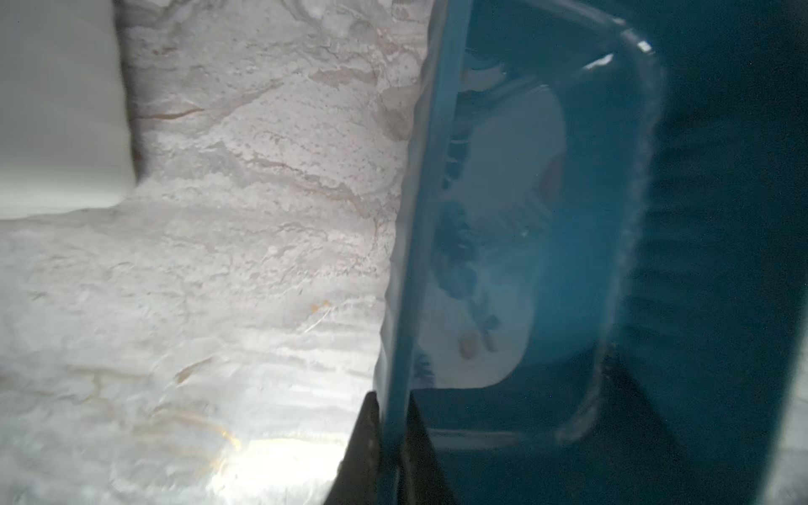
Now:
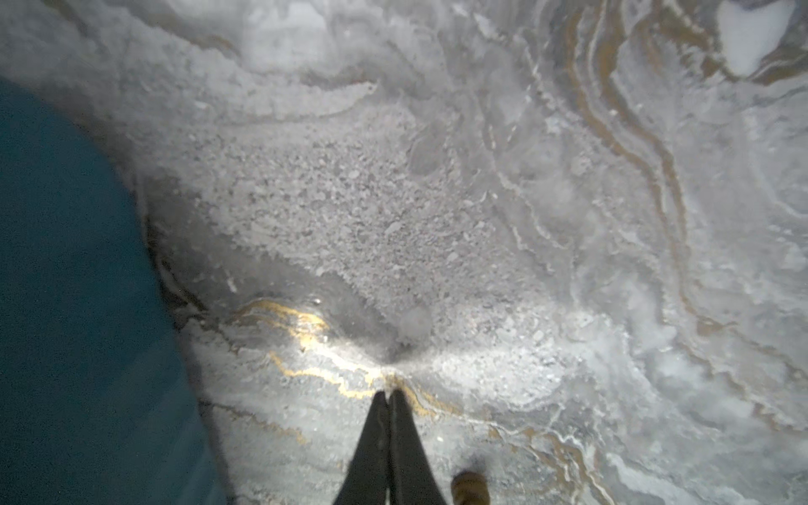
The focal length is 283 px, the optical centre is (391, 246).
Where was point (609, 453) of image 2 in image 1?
out of view
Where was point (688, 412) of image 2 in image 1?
out of view
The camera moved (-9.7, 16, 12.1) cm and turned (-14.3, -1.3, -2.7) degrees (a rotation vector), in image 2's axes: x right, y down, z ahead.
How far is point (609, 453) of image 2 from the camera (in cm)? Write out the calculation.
Same point in image 1: out of view, so can't triangulate
Depth by eye ≈ 12.5 cm
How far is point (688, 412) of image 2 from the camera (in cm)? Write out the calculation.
Same point in image 1: out of view, so can't triangulate
Depth by eye ≈ 11.9 cm
